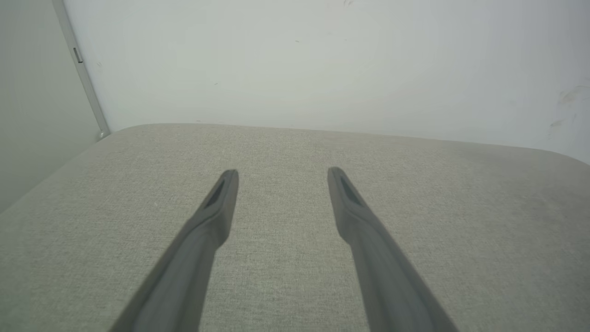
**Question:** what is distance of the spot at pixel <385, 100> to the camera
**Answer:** 63.5 cm

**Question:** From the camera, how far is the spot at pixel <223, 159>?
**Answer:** 35.8 cm

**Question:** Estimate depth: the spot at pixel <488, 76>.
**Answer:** 59.8 cm

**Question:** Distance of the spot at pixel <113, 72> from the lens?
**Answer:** 59.2 cm

